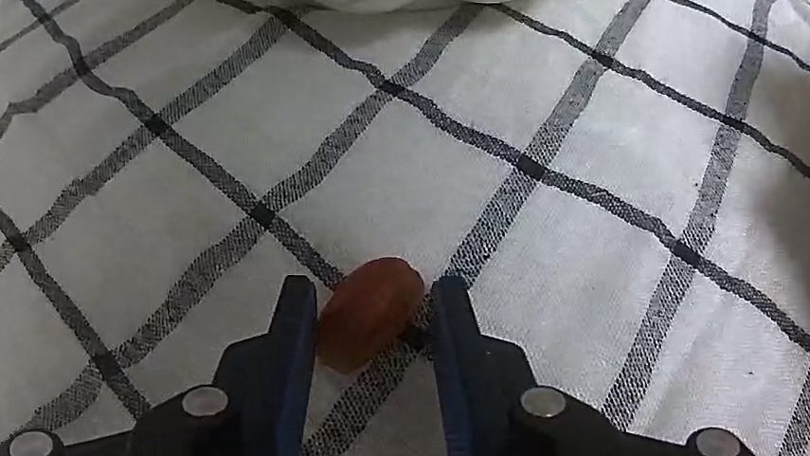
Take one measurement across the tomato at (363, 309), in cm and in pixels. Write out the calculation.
Actual size: about 1.9 cm
Edge pixels: (342, 280), (390, 347)
Size in the image = sqrt((390 - 342)^2 + (347 - 280)^2) = 82 px
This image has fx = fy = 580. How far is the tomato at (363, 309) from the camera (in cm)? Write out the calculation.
Depth = focal length * actual size / size in the image = 580 * 1.9 / 82 = 13.4 cm
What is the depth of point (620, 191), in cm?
15.6
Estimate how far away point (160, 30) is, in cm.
21.3
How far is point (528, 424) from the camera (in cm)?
6.8
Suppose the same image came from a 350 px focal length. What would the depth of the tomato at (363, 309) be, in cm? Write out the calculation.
Depth = focal length * actual size / size in the image = 350 * 1.9 / 82 = 8.1 cm
